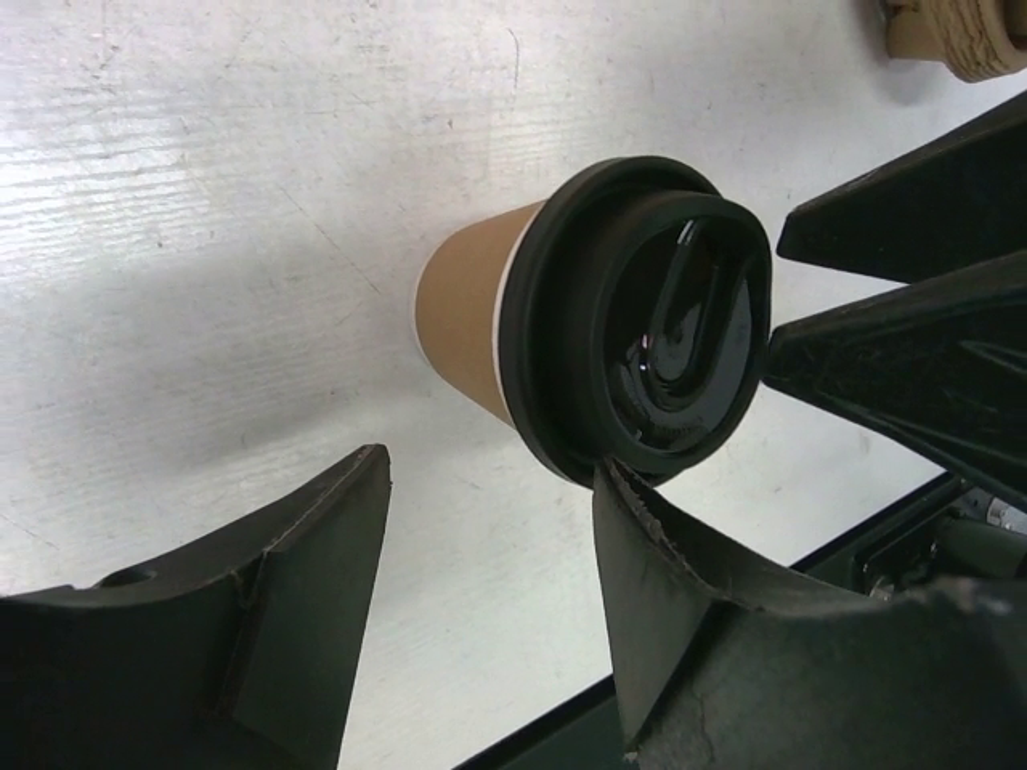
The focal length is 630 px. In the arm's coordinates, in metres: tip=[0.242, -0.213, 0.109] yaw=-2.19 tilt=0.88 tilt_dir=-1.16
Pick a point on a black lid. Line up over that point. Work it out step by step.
Black lid: at (636, 312)
Spot straight below the gripper: (361, 401)
Gap right in the image ≈ 0.031 m
Gap up in the image ≈ 0.036 m
Image right, in the arm's axes = (cos(yaw), sin(yaw)) = (cos(-2.19), sin(-2.19)) = (-0.580, -0.814)
Image up, in the arm's axes = (-sin(yaw), cos(yaw)) = (0.814, -0.580)
Move = gap right × image right + gap up × image up = 0.031 × (-0.580, -0.814) + 0.036 × (0.814, -0.580) = (0.011, -0.046) m
Goal = tip + move = (0.242, -0.213) + (0.011, -0.046) = (0.253, -0.259) m
Distance to move = √(0.011² + (-0.046)²) = 0.047 m
Lined up to begin with (within 0.02 m)? 0.047 ≥ 0.02, so no
